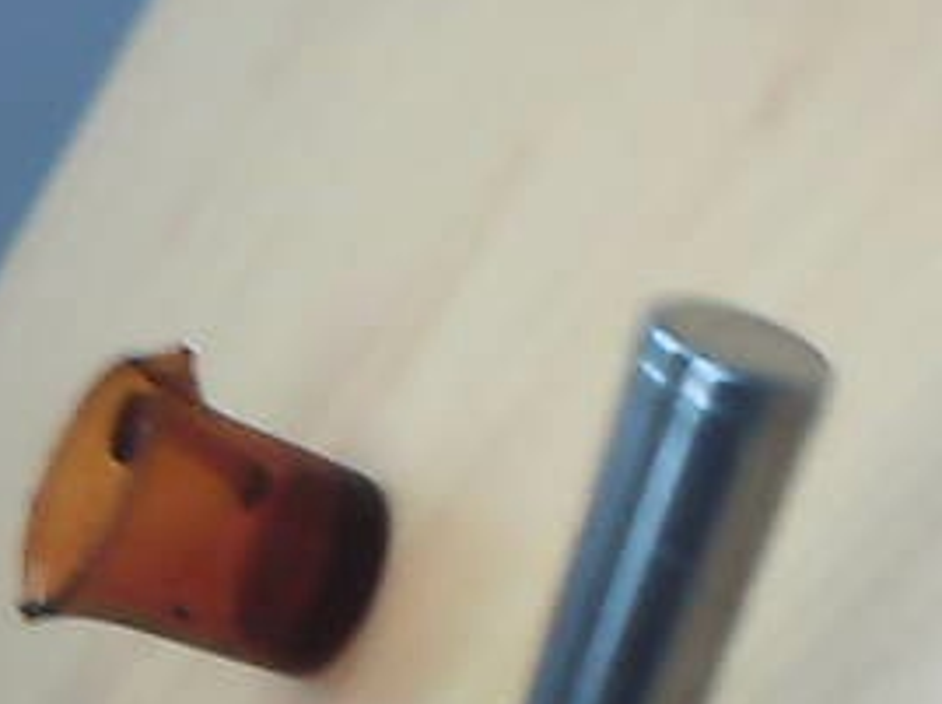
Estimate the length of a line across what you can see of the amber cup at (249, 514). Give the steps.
True size: about 8.2 cm
Endpoints: (44, 469), (386, 545)
Apparent size = sqrt((386 - 44)^2 + (545 - 469)^2) = 350 px
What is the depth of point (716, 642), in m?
0.155
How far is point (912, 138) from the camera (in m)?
0.261
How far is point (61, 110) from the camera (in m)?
0.739
